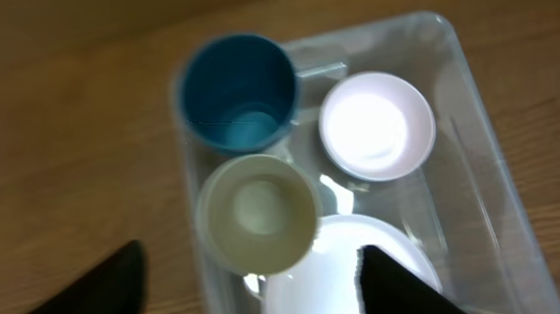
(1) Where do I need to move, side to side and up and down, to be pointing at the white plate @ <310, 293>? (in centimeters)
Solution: right by 6.0 / down by 25.4
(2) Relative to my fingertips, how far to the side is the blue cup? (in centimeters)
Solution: left by 1.7
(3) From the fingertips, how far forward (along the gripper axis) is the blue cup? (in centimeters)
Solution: 25.5
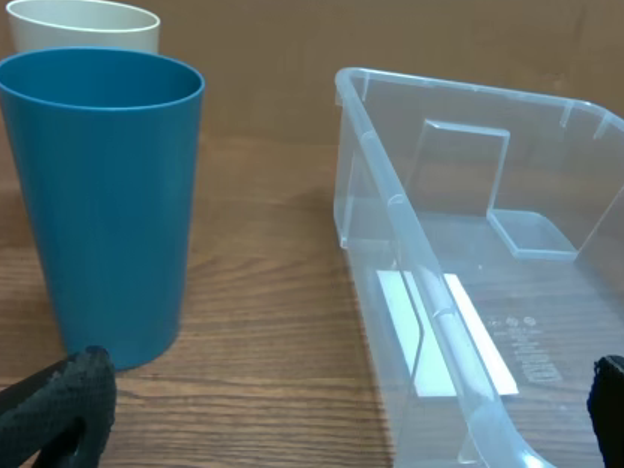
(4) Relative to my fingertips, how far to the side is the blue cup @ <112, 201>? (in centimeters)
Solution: left by 11.0
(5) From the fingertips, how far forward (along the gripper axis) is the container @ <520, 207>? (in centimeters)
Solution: 38.2
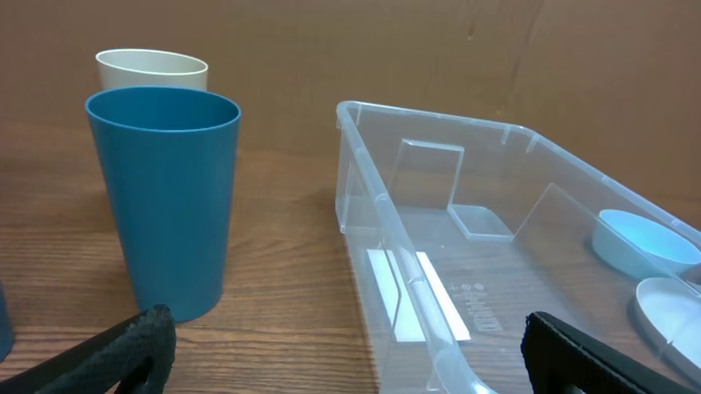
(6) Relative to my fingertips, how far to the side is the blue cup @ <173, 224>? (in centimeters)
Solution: left by 11.5
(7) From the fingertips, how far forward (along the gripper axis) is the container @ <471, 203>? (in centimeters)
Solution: 38.1
